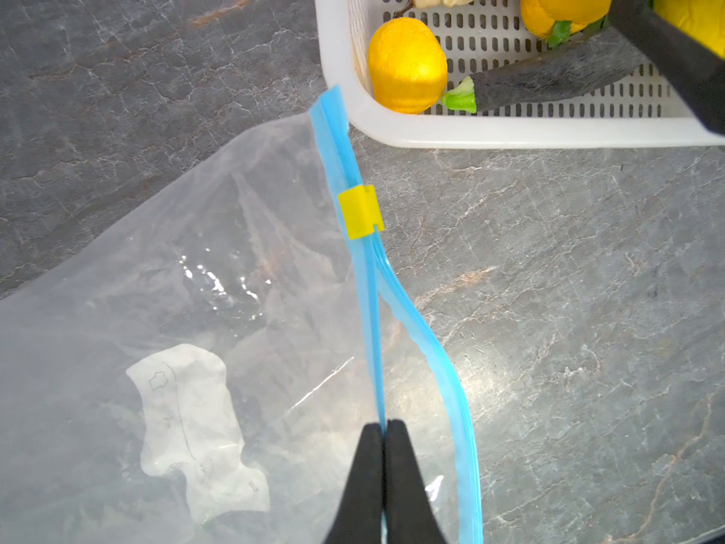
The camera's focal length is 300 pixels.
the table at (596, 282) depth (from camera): 264 mm.
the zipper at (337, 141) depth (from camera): 94 mm.
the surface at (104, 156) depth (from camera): 224 mm.
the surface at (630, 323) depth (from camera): 270 mm.
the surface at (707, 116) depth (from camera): 104 mm.
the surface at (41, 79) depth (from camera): 217 mm.
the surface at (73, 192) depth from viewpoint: 224 mm.
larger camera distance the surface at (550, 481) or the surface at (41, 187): The surface at (550, 481).
